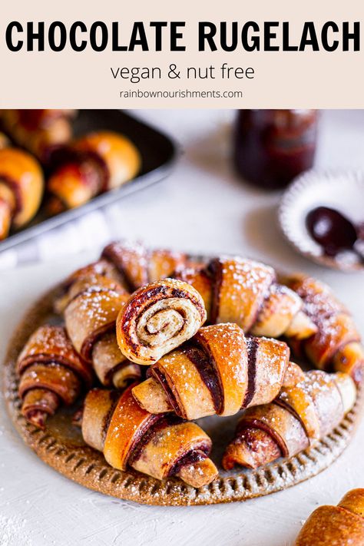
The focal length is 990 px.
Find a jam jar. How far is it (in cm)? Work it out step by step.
Pixel: (274, 145)
Edge pixels: (236, 167), (317, 120)
Size in the image = sqrt((317 - 236)^2 + (167 - 120)^2) = 94 px
Actual size ≈ 7.2 cm
Depth = focal length * actual size / size in the image = 990 * 7.2 / 94 = 75.8 cm
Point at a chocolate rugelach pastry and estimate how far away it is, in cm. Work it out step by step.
Pixel: (216, 375)
Edge pixels: (133, 393), (288, 356)
Size in the image = sqrt((288 - 133)^2 + (393 - 356)^2) = 159 px
Actual size ≈ 8.6 cm
Depth = focal length * actual size / size in the image = 990 * 8.6 / 159 = 53.5 cm
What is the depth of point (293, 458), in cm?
56.5
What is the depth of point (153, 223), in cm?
75.6
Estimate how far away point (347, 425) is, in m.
0.580
